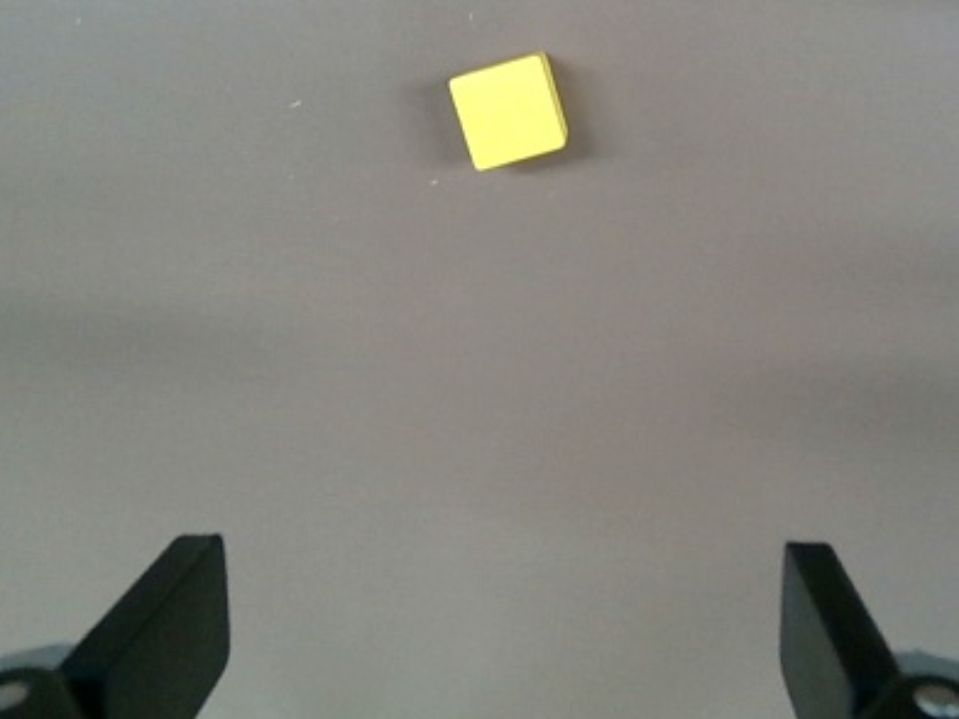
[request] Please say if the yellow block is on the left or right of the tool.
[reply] left
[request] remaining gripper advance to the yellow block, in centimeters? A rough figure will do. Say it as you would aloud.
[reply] thirty-four centimetres
